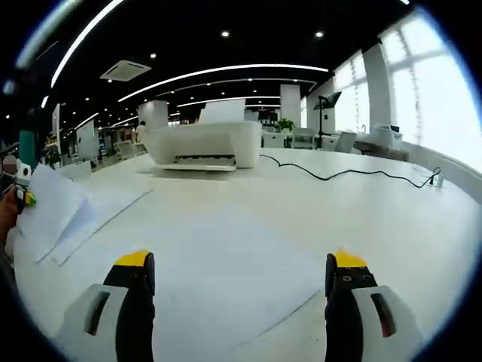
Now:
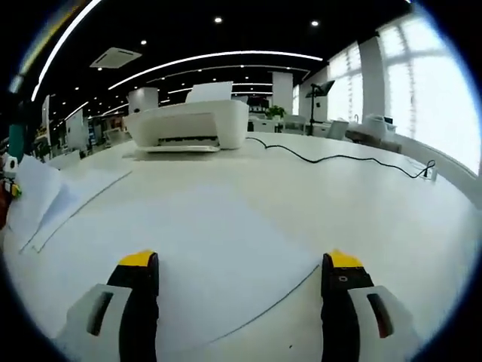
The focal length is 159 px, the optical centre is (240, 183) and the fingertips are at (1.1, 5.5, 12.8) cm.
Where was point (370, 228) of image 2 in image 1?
[376, 238]
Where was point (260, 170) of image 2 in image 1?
[277, 189]
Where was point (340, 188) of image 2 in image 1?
[350, 203]
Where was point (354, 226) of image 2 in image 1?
[362, 238]
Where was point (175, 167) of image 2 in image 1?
[196, 186]
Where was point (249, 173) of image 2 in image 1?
[267, 192]
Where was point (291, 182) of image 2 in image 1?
[306, 201]
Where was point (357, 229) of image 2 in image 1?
[364, 240]
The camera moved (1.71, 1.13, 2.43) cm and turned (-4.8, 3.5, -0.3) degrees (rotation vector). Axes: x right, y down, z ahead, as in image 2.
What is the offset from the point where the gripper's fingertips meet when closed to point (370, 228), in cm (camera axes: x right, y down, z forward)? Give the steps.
Match in image 1: (376, 238)
Lens distortion: too large to triangulate
Depth ≈ 13.5 cm
Right of the camera ≈ 15.5 cm
Down from the camera ≈ 5.3 cm
From the fingertips = (right, down, depth) − fingertips = (15.5, 5.3, 13.5) − (1.1, 5.5, 12.8) = (14.4, -0.2, 0.7) cm
Between the fingers? no
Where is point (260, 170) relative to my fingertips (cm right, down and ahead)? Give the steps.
Match in image 1: (277, 189)
Lens distortion: small
Without the rotation = (277, 189) rotated by (4.8, -3.5, 0.3) degrees = (267, 176)
Parallax in x = 267 − 260 = 7 px, too small to triangulate
Depth ≈ 31.1 cm
Right of the camera ≈ 4.1 cm
Down from the camera ≈ -2.7 cm
From the fingertips = (right, down, depth) − fingertips = (4.1, -2.7, 31.1) − (1.1, 5.5, 12.8) = (3.0, -8.2, 18.3) cm
Between the fingers? no
